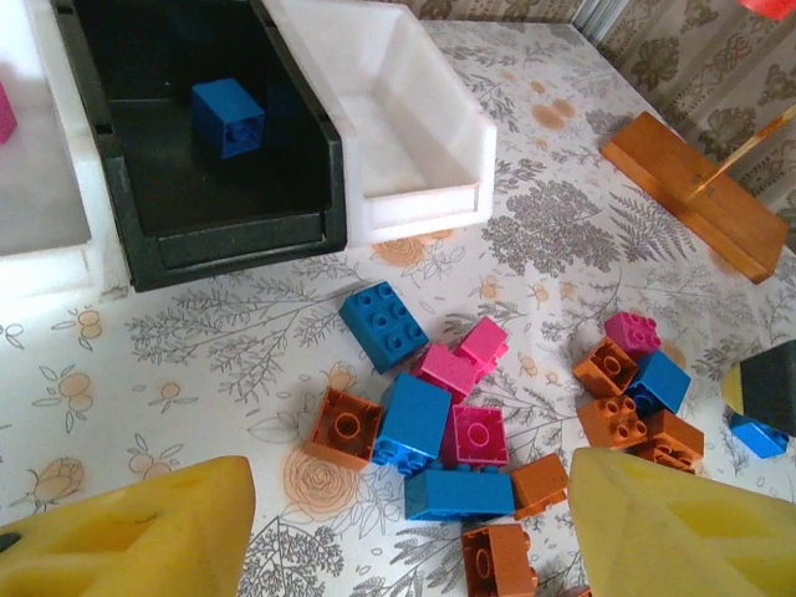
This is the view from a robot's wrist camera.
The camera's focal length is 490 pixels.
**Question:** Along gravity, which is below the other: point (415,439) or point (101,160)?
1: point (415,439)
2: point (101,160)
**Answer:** 1

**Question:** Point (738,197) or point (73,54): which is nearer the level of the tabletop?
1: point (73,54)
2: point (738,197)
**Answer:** 2

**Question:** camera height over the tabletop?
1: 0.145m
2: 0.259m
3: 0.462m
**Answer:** 2

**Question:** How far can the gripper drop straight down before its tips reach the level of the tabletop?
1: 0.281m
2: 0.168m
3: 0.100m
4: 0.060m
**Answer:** 2

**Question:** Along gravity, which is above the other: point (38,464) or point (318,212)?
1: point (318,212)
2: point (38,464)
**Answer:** 1

